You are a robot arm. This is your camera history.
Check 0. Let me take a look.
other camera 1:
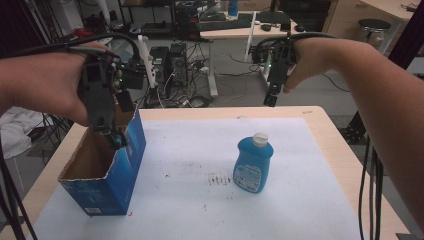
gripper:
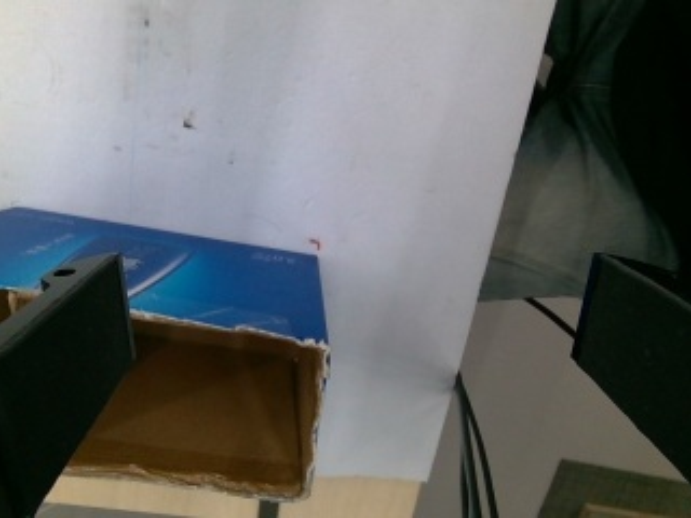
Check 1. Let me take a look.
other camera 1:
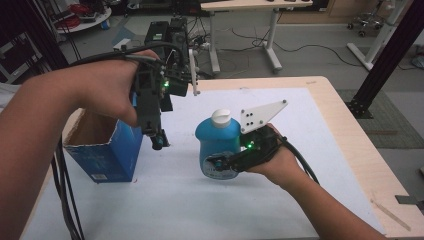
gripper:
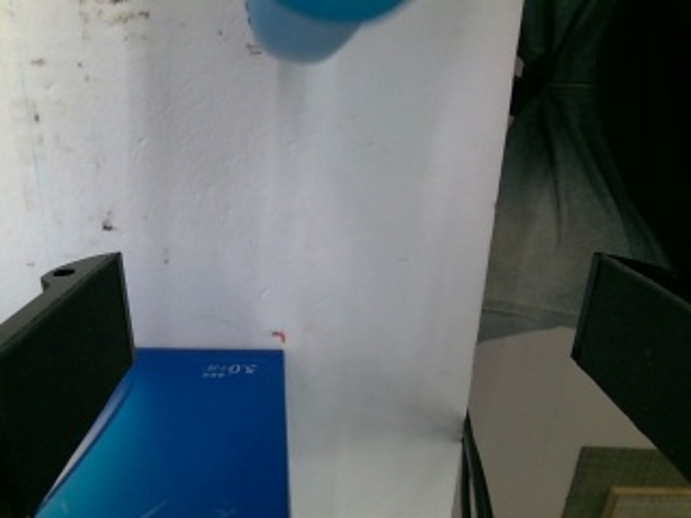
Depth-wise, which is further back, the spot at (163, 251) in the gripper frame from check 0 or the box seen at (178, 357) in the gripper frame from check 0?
The box seen at (178, 357) in the gripper frame from check 0.
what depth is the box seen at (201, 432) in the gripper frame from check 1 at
About 9.3in.
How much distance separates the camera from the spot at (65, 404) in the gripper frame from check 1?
About 2.9in.
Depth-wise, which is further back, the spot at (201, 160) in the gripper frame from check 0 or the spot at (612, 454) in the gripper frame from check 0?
The spot at (612, 454) in the gripper frame from check 0.
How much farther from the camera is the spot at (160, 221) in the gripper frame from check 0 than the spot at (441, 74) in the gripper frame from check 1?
2.6in.
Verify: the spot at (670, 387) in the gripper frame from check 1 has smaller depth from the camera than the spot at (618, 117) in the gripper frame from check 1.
Yes.
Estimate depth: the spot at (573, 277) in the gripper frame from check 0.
About 19.5in.
